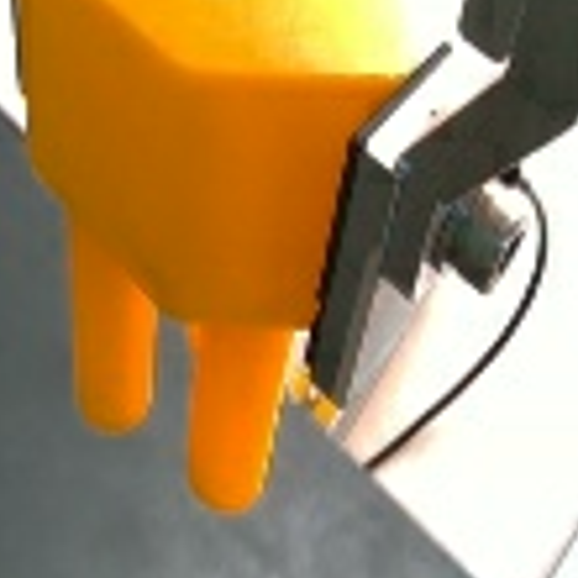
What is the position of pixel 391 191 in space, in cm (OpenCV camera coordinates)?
(1.2, -0.9, 10.8)

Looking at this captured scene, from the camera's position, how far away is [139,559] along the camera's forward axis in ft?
1.289

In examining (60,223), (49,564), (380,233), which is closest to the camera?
(380,233)

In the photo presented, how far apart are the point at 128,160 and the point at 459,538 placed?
0.450 m

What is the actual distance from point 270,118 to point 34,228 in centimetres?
42.0

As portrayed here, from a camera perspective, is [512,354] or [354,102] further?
[512,354]

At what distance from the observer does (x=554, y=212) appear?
56.2 centimetres

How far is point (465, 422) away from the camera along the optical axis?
548 millimetres

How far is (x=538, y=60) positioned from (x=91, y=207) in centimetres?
7.3

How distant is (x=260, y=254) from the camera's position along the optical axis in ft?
0.415

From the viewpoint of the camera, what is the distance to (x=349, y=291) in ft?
0.394

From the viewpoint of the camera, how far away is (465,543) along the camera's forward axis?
53.5 cm

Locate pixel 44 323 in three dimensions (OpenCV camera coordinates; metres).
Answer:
(-0.141, 0.015, 0.463)

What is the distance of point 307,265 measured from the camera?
12.9cm

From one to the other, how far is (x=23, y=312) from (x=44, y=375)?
0.039 meters

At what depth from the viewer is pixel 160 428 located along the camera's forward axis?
441 millimetres

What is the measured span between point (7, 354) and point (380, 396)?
9.89 inches

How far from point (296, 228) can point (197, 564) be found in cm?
30.0

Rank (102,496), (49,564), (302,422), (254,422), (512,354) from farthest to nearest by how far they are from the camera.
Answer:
(512,354) > (302,422) > (102,496) > (49,564) > (254,422)

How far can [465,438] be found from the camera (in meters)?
0.546

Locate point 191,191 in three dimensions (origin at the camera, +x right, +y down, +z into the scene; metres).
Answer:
(-0.014, -0.011, 0.120)

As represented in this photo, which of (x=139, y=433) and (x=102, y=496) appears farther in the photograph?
(x=139, y=433)

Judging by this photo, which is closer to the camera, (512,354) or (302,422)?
(302,422)
